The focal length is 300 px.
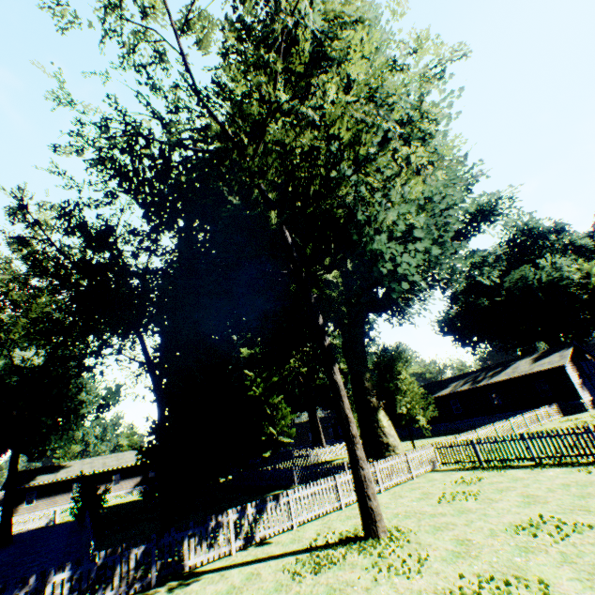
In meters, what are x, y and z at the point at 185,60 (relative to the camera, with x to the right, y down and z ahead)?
(-3.60, -7.58, 9.62)

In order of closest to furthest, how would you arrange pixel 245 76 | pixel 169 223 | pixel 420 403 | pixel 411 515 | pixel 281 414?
pixel 245 76 < pixel 411 515 < pixel 169 223 < pixel 420 403 < pixel 281 414

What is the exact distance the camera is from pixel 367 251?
1652 cm

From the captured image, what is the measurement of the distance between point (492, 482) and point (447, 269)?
13.6 m

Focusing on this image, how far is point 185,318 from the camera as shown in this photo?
2288 centimetres

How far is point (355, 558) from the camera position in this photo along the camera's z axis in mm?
7917

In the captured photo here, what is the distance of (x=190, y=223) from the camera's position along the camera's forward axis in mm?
14060

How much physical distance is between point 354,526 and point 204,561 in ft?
16.7

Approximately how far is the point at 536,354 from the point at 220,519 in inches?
1548

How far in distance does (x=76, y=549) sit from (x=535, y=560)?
2179 cm

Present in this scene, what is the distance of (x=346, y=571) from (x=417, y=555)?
5.82 feet

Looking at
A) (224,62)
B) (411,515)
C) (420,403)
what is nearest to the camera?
(224,62)

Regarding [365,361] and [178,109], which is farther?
[365,361]

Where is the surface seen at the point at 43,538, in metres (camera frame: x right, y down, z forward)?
(-19.68, 18.65, 23.31)

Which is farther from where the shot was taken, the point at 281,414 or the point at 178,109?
the point at 281,414

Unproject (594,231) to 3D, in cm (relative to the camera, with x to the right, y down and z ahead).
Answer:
(4960, -1105, 5007)

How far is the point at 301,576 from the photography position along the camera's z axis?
298 inches

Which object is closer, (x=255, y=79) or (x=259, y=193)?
(x=255, y=79)

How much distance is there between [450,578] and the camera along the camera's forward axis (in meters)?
6.08

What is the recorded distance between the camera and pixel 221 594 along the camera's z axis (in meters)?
7.55

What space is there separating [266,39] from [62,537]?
32.5 metres

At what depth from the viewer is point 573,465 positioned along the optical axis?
11809 millimetres

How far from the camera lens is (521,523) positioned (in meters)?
7.86
